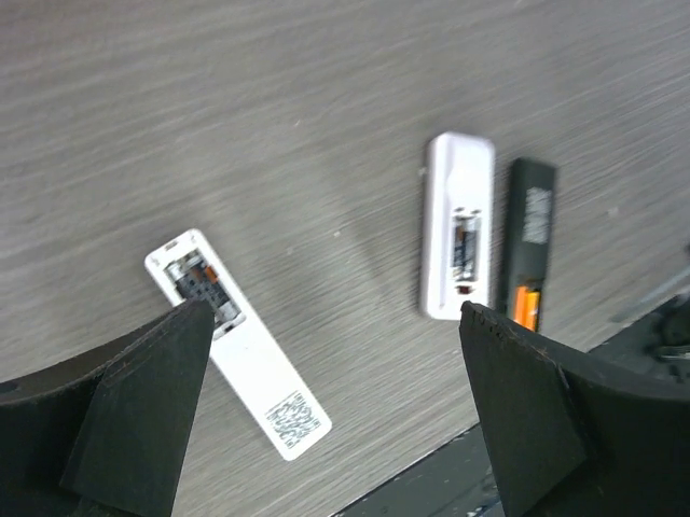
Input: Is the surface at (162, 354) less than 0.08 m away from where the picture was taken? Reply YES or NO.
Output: NO
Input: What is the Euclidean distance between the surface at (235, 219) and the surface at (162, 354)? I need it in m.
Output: Straight line: 0.167 m.
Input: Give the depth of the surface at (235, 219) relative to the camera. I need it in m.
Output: Maybe 0.266 m.
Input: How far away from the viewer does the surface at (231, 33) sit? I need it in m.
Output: Estimated at 0.269 m.
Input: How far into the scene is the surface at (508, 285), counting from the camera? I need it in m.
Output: Roughly 0.315 m.
